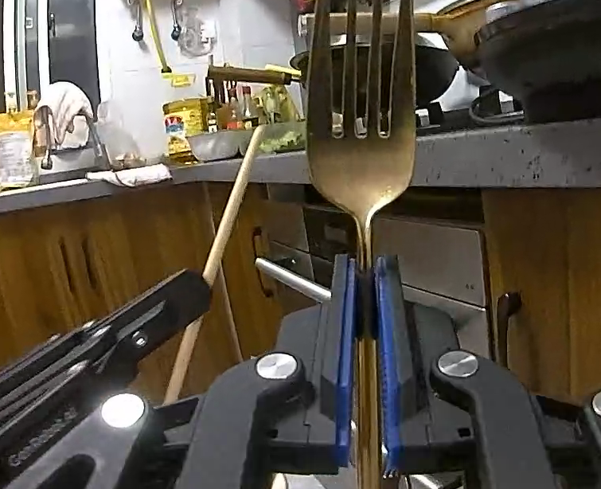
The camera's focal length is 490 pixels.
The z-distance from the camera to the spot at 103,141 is 64.9 inches.
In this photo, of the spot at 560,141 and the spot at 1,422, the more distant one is the spot at 560,141.
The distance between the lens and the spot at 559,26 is 8.8 inches.
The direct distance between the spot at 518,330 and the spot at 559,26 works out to 10.5 inches.
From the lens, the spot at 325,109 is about 5.7 inches away.
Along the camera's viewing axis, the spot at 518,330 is 15.7 inches out.
